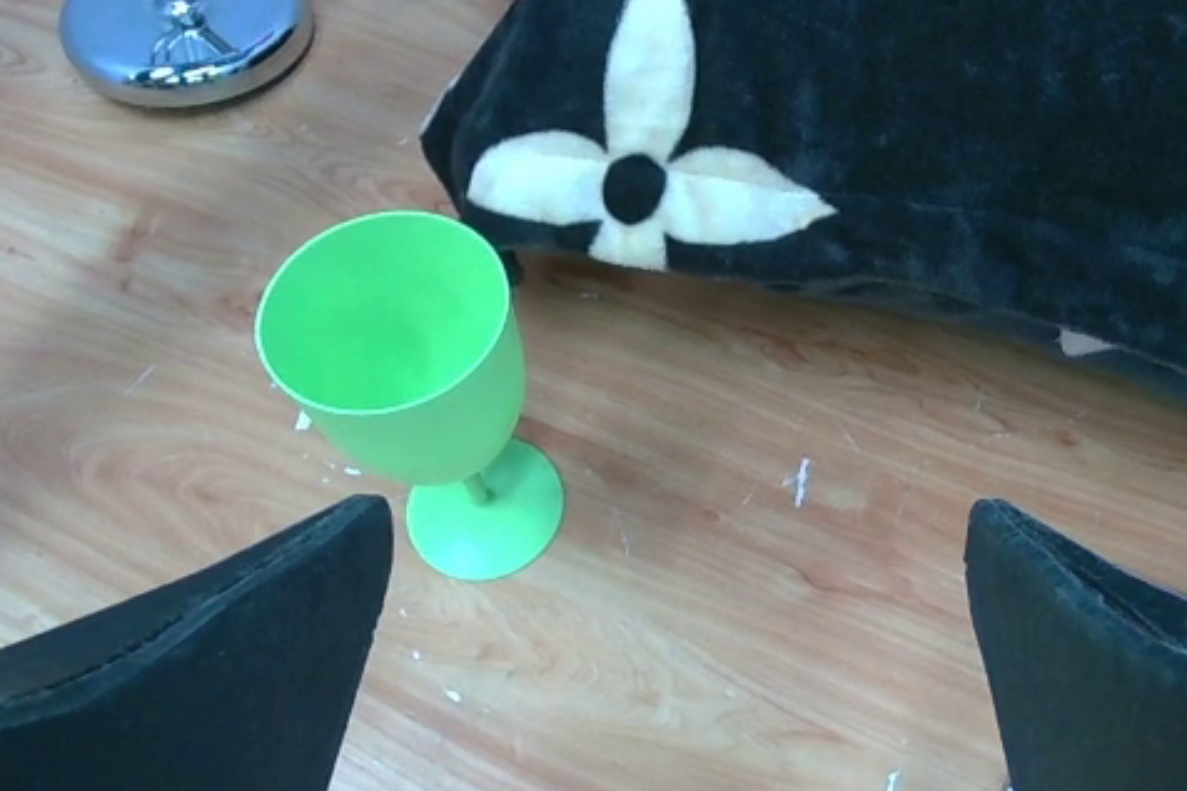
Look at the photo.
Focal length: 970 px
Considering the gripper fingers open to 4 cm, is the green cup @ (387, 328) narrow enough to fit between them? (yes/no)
No

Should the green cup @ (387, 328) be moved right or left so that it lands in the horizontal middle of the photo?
right

